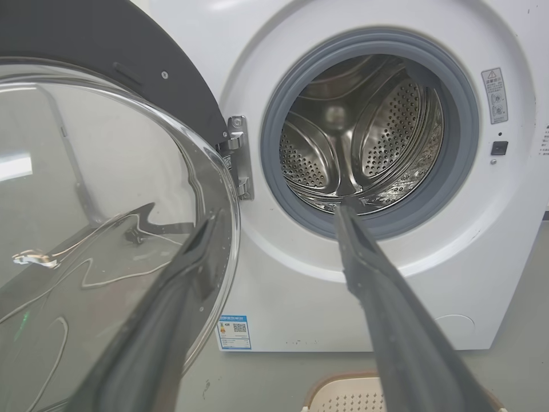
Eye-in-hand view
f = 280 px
With pixel x=88, y=20 set to zero depth, pixel x=271, y=264 sits at 0.307 meters.
The depth at pixel x=254, y=209 is 0.503 meters.
From the look of it, pixel x=401, y=191 is 0.518 meters from the camera.
